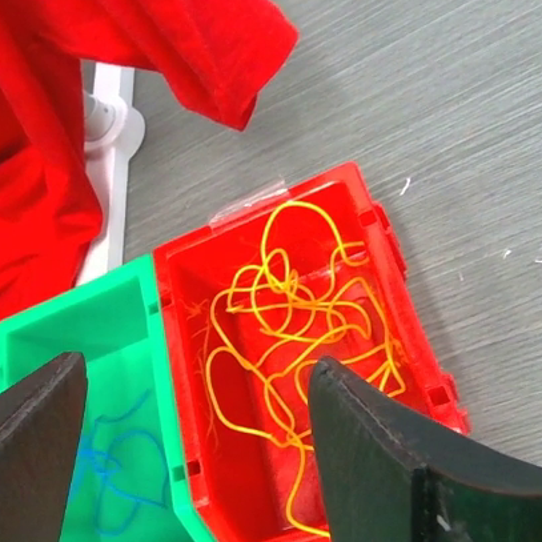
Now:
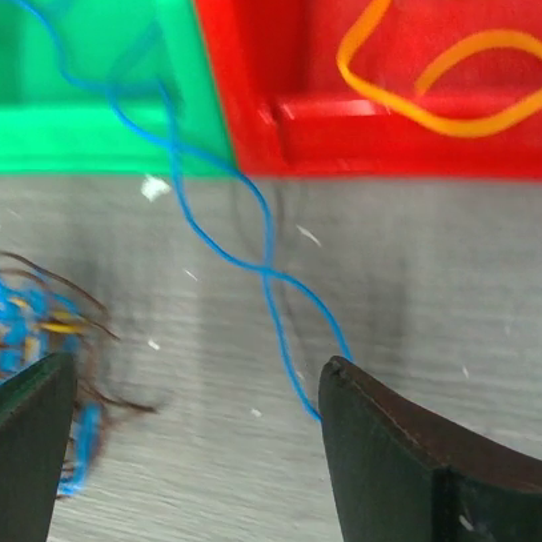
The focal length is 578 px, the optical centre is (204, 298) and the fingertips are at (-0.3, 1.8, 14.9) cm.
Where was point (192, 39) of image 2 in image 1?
[201, 527]
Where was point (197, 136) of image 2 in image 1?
out of view
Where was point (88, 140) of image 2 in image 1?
out of view
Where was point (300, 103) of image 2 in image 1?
out of view
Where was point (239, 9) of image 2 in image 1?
[222, 507]
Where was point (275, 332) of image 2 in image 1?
out of view
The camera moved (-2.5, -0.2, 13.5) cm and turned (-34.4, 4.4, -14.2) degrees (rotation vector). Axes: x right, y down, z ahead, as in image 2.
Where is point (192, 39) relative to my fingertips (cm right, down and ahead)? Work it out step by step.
In image 1: (201, 527)
Lens distortion: small
Corrected for the turn = (201, 527) rotated by (34.4, -4.4, 14.2) degrees = (146, 157)
Disparity in y = 157 - 39 = 118 px
Pixels from centre = 157 - 298 = -141 px
Depth = (focal length * move down - pixels from centre * move ahead) / disparity = (578 * (-0.2) - (-141) * 13.5) / 118 = (-115.6 - (-1903.5)) / 118 = 1787.9 / 118 = 15.2 cm
Right of the camera = (x - centre x) * depth / focal length = (192 - 204) * 15.2 / 578 = -0.3 cm
Down from the camera = (y - centre y) * depth / focal length = (39 - 298) * 15.2 / 578 = -6.8 cm
Offset = (right, down, depth) - fingertips = (-0.3, -6.8, 15.2) - (-0.3, 1.8, 14.9) = (0.0, -8.6, 0.3) cm
Would the fingertips close on that exact spot? no
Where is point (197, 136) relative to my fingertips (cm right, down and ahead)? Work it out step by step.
In image 1: out of view, so can't triangulate
Estimated depth ≈ 17.5 cm
Right of the camera = (x - centre x) * depth / focal length = (197 - 204) * 17.5 / 578 = -0.2 cm
Down from the camera = (y - centre y) * depth / focal length = (136 - 298) * 17.5 / 578 = -4.9 cm
Offset = (right, down, depth) - fingertips = (-0.2, -4.9, 17.5) - (-0.3, 1.8, 14.9) = (0.1, -6.7, 2.6) cm
Would the fingertips close on that exact spot? no
